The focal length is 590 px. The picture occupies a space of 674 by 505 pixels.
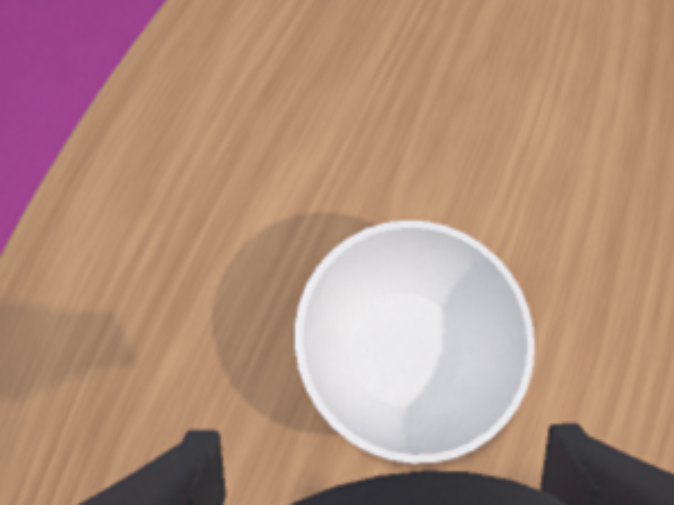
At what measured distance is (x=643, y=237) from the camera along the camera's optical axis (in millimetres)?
287

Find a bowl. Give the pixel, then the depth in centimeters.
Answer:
(413, 341), 25.3 centimeters

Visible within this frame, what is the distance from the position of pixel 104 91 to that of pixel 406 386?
0.208m

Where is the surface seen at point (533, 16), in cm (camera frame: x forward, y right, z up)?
(32.7, 11.6, 14.4)

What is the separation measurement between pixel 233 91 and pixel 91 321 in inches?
5.16

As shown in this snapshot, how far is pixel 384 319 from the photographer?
0.836ft

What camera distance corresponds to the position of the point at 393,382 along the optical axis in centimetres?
24.6

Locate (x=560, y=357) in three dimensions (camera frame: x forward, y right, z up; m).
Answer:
(0.261, 0.105, -0.047)

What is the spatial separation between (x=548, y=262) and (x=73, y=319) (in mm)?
224

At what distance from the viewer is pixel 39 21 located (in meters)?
1.174

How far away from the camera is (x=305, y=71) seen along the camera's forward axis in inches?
11.68

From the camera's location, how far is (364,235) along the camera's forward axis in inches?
9.33

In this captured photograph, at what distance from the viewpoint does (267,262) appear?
10.32 inches

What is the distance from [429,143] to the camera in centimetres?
29.0
